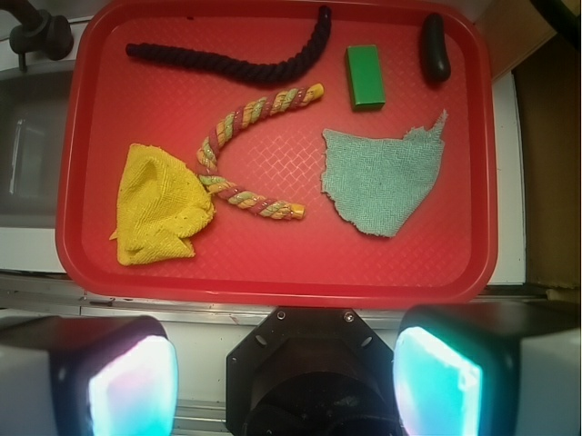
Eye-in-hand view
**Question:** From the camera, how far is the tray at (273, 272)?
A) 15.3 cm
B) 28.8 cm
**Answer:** B

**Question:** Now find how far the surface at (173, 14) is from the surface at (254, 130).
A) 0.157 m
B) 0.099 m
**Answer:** A

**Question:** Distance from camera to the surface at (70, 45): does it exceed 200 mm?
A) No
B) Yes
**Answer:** B

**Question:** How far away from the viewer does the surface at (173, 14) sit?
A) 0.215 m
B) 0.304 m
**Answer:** B

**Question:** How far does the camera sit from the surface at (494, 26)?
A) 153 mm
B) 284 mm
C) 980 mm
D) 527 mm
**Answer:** B

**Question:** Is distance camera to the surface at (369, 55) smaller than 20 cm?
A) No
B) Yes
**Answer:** A

